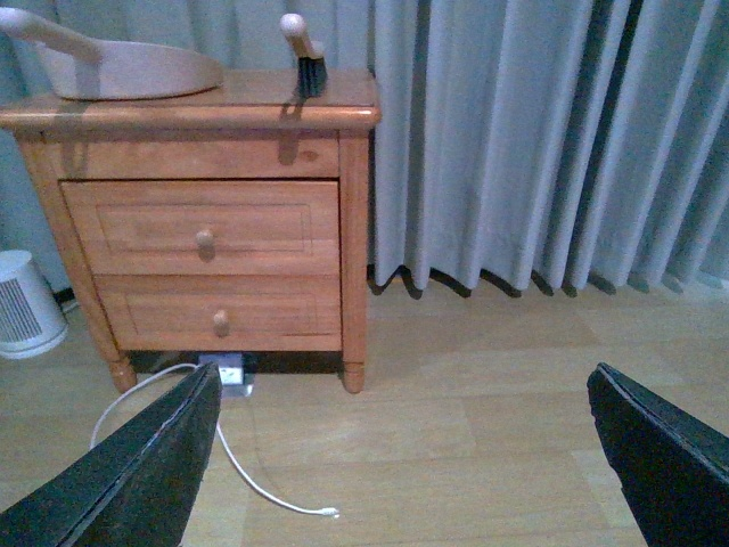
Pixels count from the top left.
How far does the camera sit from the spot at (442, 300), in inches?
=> Around 44 in.
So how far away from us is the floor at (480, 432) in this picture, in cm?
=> Around 77 cm.
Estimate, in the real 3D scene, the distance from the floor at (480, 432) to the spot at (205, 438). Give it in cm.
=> Around 76 cm.
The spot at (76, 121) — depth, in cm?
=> Around 55 cm.
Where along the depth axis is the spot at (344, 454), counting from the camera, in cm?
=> Around 74 cm.
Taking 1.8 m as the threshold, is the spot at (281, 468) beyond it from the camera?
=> No.
